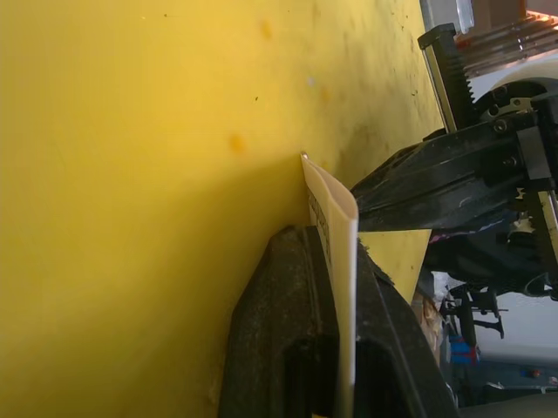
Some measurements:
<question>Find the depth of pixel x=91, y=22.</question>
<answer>Roughly 5.6 cm from the viewpoint.</answer>
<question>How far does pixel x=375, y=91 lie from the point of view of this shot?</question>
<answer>Close to 17.6 cm.</answer>
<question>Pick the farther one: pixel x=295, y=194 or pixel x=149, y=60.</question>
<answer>Pixel x=295, y=194 is the more distant one.</answer>
